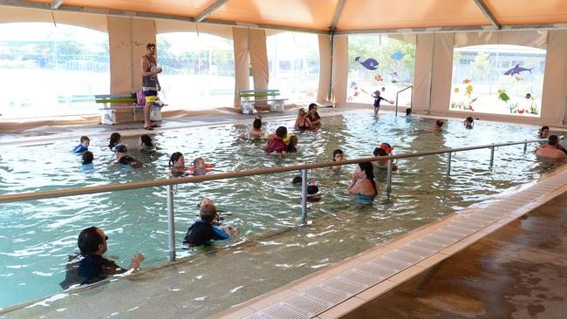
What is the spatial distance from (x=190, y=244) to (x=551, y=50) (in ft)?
56.6

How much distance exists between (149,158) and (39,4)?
6.51m

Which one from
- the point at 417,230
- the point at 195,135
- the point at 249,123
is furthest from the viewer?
the point at 249,123

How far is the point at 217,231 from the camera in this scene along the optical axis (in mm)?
5262

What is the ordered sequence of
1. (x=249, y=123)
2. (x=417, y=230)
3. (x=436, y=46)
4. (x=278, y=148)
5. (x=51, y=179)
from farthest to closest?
(x=436, y=46), (x=249, y=123), (x=278, y=148), (x=51, y=179), (x=417, y=230)

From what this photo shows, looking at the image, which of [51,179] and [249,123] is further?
[249,123]

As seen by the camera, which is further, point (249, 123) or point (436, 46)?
point (436, 46)

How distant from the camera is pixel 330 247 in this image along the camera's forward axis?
204 inches

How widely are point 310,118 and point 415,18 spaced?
7.79 m

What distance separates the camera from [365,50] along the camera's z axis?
22781 mm

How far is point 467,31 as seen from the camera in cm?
1933

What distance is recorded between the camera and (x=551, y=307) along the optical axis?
339cm

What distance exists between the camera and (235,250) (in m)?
4.93

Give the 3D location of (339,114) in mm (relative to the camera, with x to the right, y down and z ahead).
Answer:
(2204, -1760, 19438)

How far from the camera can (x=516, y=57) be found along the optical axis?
62.0ft

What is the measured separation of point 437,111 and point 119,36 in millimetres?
12975

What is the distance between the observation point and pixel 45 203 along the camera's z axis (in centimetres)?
656

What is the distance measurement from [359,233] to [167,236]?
7.07ft

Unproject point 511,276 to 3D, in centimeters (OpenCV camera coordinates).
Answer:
(180, 93, 392)

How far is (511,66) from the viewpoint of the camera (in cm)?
1911

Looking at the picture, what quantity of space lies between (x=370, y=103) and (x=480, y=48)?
538cm

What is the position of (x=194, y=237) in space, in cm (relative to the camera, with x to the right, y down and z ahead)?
(-91, 80, 510)
